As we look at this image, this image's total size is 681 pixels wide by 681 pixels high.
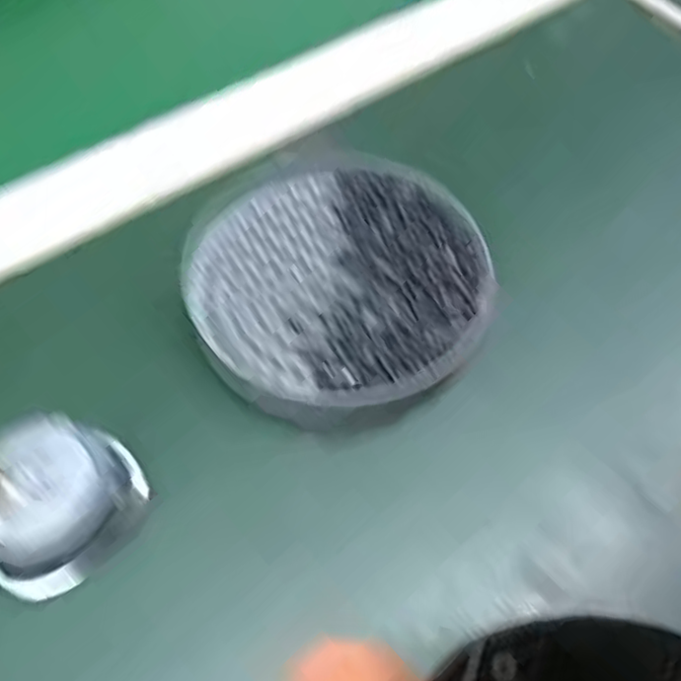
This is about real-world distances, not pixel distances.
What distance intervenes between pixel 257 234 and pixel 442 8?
208mm

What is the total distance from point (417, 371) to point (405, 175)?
9.0 cm

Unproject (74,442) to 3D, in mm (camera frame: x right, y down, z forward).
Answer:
(-82, 31, 218)

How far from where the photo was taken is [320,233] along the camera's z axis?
0.941 feet

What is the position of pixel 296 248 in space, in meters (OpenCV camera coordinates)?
(-0.017, -0.037, 0.282)

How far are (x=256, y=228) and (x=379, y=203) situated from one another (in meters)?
0.051

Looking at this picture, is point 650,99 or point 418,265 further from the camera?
point 650,99

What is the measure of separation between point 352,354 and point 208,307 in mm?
58

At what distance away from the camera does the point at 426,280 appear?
10.65 inches

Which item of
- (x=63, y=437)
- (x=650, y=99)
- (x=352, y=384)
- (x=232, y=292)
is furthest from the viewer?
(x=650, y=99)

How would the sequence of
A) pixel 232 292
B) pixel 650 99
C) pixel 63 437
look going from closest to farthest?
pixel 63 437, pixel 232 292, pixel 650 99

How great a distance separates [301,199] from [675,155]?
0.718ft

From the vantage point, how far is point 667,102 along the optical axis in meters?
0.373

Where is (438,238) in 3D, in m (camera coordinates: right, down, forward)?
(0.039, -0.040, 0.279)

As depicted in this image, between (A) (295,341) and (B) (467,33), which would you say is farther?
(B) (467,33)

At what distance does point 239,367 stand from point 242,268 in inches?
1.75

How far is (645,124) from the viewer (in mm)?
386

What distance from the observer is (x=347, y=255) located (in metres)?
0.280

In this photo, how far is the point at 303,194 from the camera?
11.70 inches

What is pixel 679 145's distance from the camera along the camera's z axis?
0.378m

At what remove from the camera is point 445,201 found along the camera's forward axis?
0.934 feet

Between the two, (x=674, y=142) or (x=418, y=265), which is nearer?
(x=418, y=265)

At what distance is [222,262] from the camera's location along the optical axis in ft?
0.911
